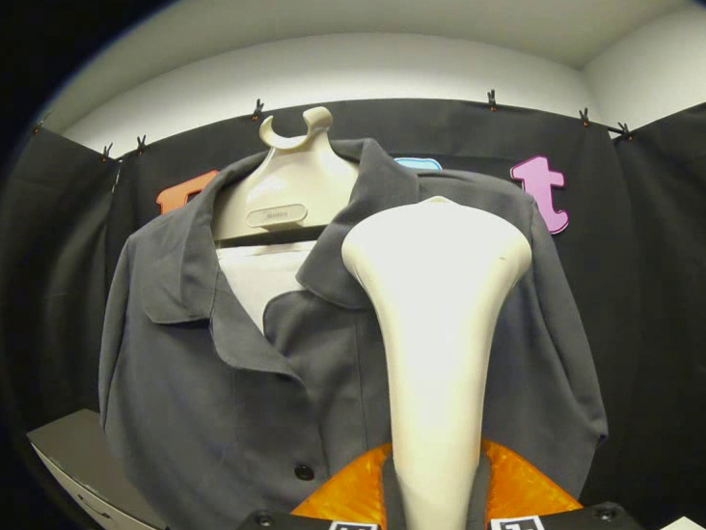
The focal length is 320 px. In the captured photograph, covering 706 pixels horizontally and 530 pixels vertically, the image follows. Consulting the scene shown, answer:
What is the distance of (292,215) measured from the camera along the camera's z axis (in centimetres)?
23.7

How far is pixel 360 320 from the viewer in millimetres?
208

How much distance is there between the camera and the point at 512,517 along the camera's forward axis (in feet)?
0.17

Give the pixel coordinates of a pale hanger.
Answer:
[285, 194]

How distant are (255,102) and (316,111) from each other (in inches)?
41.69

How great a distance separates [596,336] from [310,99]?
1.36 meters

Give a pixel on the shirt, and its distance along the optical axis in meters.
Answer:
[218,402], 0.208 meters

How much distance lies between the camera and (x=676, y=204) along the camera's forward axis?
1.936 feet

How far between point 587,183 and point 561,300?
95.2cm

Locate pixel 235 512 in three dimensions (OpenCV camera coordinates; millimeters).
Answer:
(-130, 234, 182)

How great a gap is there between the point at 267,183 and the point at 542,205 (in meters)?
0.84

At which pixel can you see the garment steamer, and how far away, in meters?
(435,334), 0.110 meters

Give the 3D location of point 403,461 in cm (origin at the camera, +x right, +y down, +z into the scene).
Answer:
(1.4, 8.3, 9.5)

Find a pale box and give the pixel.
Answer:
(93, 474)

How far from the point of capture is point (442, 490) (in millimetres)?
82

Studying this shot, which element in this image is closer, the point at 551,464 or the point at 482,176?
the point at 551,464

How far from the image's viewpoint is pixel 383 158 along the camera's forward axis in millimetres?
231

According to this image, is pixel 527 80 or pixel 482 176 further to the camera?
pixel 527 80

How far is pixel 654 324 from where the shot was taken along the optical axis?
0.64 meters

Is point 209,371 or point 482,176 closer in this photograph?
point 209,371

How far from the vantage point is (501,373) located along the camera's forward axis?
187 millimetres
